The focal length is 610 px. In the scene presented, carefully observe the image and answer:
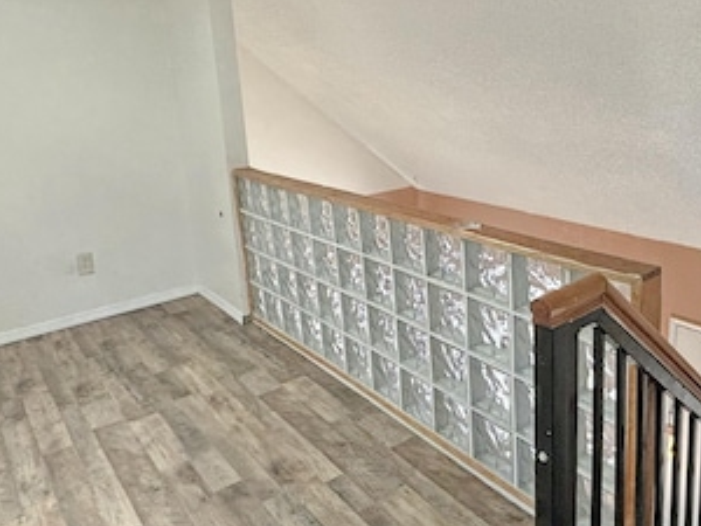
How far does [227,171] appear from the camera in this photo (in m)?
3.57

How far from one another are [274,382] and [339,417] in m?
0.47

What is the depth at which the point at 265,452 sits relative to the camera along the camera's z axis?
255 cm

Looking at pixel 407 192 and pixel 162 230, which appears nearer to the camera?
pixel 162 230

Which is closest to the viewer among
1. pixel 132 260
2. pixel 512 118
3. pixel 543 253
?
pixel 543 253

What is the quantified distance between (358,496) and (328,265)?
1.06 meters

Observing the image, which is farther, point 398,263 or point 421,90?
point 421,90

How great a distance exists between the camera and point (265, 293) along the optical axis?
3562 mm

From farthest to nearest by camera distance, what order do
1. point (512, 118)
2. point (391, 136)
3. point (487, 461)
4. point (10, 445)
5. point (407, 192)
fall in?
point (407, 192) → point (391, 136) → point (512, 118) → point (10, 445) → point (487, 461)

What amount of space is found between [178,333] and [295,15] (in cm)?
201

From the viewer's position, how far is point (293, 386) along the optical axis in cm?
300

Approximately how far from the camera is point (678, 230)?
3.72m

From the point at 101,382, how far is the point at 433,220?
1.97 m

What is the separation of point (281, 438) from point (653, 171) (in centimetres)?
233

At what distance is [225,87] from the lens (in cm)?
343

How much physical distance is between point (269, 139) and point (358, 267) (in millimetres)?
2829

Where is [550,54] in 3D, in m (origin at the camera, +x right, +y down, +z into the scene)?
(0.91, -0.94, 2.58)

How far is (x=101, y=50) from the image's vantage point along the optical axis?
366 cm

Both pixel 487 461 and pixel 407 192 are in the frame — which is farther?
pixel 407 192

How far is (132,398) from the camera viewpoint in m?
3.05

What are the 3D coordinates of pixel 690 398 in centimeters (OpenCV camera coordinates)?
(79, 31, 134)

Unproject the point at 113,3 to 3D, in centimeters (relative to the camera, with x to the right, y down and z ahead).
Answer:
(-133, -151, 363)

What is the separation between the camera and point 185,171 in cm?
406
